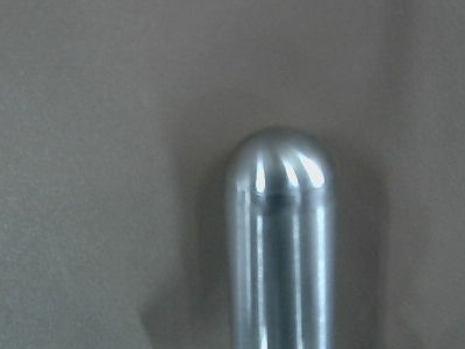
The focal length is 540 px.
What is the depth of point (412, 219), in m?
0.134
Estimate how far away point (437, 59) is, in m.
0.122
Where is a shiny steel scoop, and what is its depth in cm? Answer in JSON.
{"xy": [278, 187], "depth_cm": 12.1}
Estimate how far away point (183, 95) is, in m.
0.129
